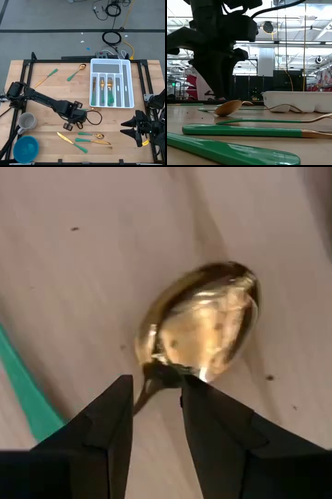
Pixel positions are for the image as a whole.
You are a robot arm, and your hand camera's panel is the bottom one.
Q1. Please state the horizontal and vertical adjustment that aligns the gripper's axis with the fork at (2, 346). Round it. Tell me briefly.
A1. Correction is 7cm to the left and 0cm up.

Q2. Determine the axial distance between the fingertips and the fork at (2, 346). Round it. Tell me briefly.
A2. The fork at (2, 346) is 4cm ahead.

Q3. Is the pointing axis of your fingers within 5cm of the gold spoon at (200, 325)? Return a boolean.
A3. true

